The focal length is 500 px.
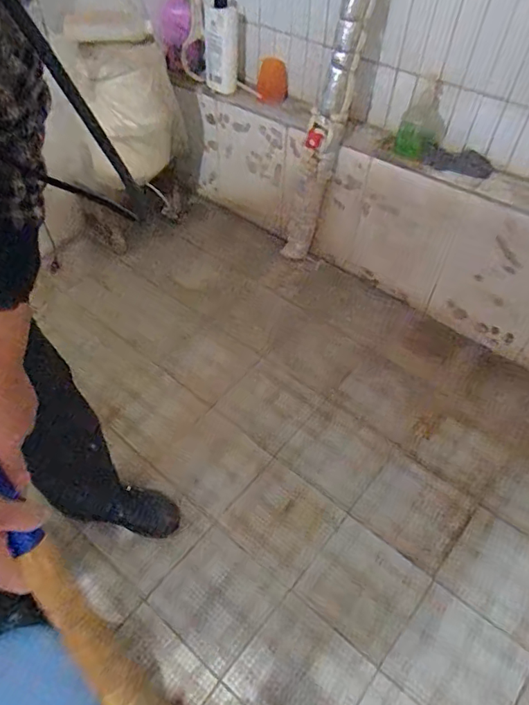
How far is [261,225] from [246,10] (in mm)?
565

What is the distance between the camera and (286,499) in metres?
1.094

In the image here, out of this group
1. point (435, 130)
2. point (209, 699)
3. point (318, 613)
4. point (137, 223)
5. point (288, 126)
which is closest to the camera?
point (209, 699)

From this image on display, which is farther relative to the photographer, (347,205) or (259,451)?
(347,205)

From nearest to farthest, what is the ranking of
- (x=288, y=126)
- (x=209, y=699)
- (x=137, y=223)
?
1. (x=209, y=699)
2. (x=288, y=126)
3. (x=137, y=223)

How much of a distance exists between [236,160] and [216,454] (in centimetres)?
89.0

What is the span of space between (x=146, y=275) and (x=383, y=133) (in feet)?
2.482

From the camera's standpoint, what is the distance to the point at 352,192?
132.5 centimetres

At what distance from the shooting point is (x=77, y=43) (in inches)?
45.21

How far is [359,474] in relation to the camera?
1.136 m

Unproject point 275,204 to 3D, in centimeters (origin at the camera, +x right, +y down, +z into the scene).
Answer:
(2.9, -44.1, 150.3)

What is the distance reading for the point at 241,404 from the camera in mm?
1223

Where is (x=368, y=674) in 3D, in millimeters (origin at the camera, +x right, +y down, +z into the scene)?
(182, 571, 892)

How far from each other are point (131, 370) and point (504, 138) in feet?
3.325

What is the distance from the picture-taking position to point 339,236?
56.62 inches

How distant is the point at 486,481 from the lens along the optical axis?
1127 mm

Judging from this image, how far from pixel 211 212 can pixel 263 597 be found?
1.178 metres

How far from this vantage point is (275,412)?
1218 millimetres

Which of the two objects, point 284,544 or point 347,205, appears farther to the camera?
point 347,205

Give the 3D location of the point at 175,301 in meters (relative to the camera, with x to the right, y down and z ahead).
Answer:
(-0.262, -0.147, 1.447)

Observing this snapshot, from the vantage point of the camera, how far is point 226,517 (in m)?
1.065

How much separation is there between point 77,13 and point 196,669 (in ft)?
4.554

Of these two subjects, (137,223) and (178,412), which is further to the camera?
(137,223)
